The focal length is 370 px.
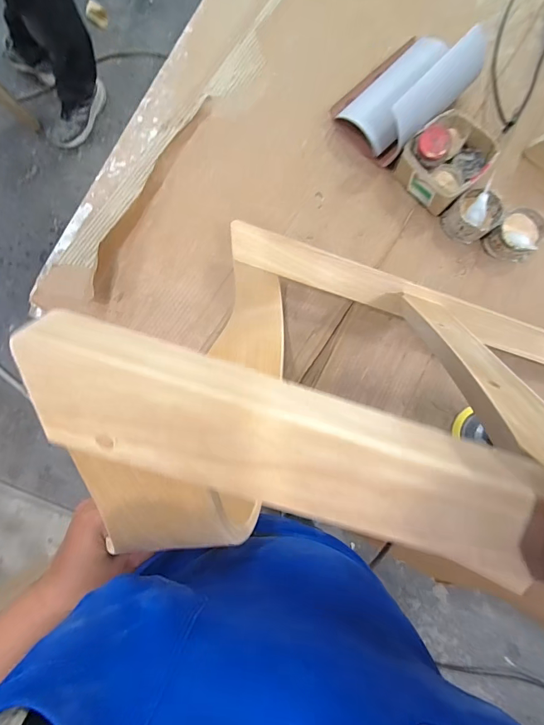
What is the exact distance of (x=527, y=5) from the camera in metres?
0.769

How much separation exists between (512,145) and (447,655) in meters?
1.502

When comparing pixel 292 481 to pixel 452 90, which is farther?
pixel 452 90

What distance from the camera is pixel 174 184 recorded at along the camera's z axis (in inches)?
28.09

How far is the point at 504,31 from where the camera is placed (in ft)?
2.479

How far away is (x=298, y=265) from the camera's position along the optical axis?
0.628 m

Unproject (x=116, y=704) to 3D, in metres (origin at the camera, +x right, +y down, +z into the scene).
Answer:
(-0.064, 0.140, 0.152)

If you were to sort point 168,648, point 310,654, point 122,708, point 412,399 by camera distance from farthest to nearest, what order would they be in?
1. point 412,399
2. point 310,654
3. point 168,648
4. point 122,708

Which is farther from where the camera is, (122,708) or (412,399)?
(412,399)

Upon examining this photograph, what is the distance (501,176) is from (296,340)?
1.712 ft

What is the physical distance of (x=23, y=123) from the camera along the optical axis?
4.537ft

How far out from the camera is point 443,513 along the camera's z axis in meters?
0.189

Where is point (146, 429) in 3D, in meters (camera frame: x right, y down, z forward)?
(-0.060, 0.032, 0.178)

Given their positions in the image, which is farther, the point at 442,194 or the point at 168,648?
the point at 442,194

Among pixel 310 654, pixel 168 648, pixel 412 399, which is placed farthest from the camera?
pixel 412 399

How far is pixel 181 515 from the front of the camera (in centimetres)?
22.2

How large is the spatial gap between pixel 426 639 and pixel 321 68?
1.657m

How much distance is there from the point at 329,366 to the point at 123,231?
45.7 centimetres

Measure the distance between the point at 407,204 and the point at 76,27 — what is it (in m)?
1.191

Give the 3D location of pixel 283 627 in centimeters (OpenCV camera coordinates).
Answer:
(0.7, 15.8, 22.1)

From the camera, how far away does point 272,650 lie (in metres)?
0.202

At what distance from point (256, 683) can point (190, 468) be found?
4.31 inches

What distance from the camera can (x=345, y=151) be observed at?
725mm
